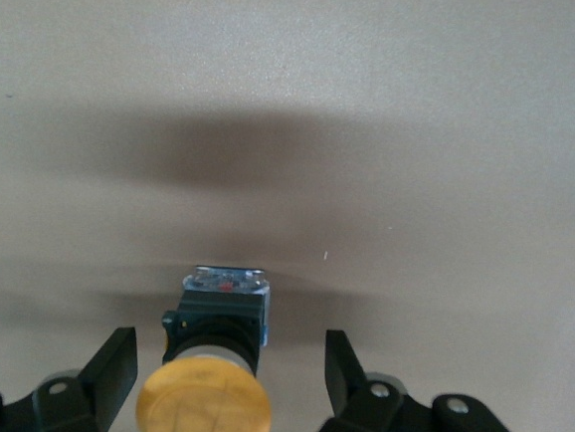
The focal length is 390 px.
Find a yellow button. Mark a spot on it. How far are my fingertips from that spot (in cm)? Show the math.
Where the fingertips would meet: pixel (233, 344), depth ≈ 16.4 cm
Yellow button: pixel (206, 413), depth ≈ 10.5 cm
Forward = object depth - fingertip depth = 10.5 - 16.4 = -5.9 cm
Right of the fingertips ≈ -0.4 cm
Down from the fingertips ≈ -0.3 cm
Total distance = √(forward² + right² + down²) = √((-5.9)² + (-0.4)² + (-0.3)²) = 5.9 cm
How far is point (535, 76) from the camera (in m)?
0.153
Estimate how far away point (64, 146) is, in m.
0.163
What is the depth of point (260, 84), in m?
0.156
